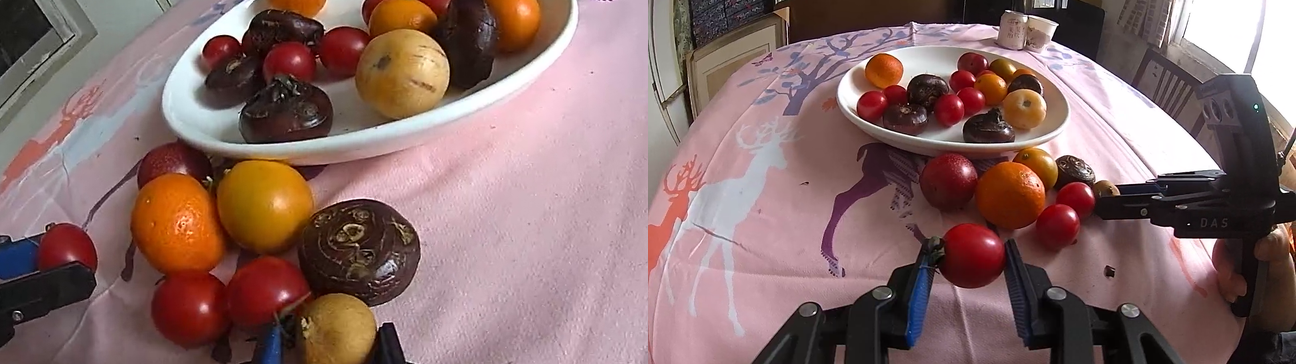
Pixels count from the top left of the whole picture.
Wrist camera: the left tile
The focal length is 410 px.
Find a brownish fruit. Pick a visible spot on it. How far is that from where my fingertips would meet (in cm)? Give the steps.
Where the fingertips would meet: pixel (334, 345), depth ≈ 12.9 cm
Brownish fruit: pixel (336, 340), depth ≈ 11.3 cm
Forward = object depth - fingertip depth = 11.3 - 12.9 = -1.6 cm
Right of the fingertips ≈ 0.1 cm
Down from the fingertips ≈ -0.6 cm
Total distance = √(forward² + right² + down²) = √((-1.6)² + 0.1² + (-0.6)²) = 1.7 cm
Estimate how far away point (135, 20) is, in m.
1.214
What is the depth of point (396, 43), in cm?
15.7
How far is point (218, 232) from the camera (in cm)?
16.1
